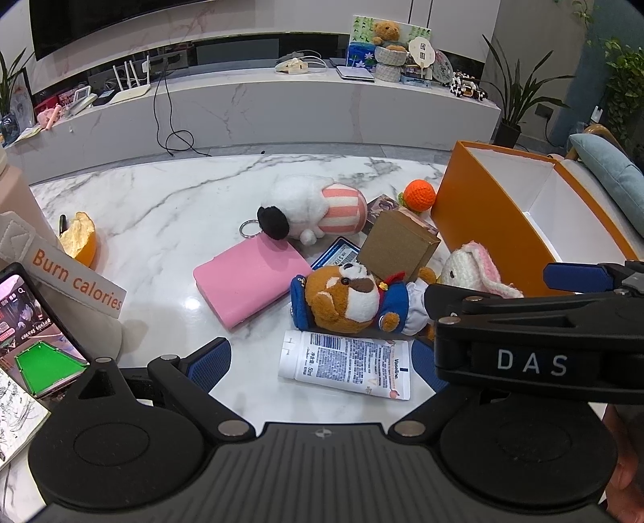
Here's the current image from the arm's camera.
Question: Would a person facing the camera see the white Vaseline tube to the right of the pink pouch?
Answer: no

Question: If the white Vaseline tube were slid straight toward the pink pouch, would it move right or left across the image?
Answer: left

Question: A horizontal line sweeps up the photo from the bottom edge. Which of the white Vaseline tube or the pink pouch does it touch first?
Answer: the white Vaseline tube

